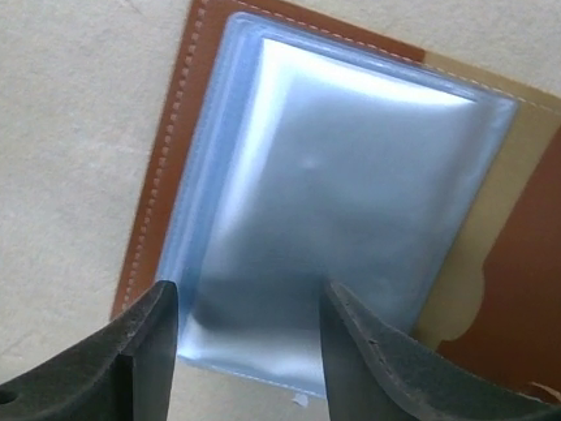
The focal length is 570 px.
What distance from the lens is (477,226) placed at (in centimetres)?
15.1

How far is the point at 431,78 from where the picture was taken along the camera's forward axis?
0.142m

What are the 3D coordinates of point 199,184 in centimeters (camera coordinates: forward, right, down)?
(15.4, -2.2, -0.7)

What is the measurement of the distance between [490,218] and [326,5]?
6.8cm

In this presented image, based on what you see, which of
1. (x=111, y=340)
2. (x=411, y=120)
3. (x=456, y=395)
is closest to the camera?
(x=456, y=395)

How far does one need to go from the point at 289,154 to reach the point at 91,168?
0.187 ft

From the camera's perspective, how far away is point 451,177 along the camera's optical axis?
0.147m

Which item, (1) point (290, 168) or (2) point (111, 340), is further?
(1) point (290, 168)

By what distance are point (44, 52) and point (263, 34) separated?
0.059 m

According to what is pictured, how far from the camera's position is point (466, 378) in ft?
0.279

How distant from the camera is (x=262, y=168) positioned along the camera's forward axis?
14.9 centimetres

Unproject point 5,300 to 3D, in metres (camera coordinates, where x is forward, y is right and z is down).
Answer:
(0.176, -0.088, 0.029)

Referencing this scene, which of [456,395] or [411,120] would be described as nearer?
[456,395]

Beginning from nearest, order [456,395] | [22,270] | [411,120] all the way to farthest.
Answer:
[456,395]
[411,120]
[22,270]

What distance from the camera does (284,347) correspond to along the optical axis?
16.6 cm

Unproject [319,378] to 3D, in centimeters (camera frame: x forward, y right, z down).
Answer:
(17.0, 1.2, 5.1)

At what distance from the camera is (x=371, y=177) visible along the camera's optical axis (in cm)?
14.7

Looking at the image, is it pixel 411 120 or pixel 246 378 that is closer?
pixel 411 120

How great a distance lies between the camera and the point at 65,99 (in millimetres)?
153

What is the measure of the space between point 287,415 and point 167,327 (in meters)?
0.071

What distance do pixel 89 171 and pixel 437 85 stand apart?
0.317 ft

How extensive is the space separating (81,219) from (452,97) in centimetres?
10.8

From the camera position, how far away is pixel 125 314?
0.114 m
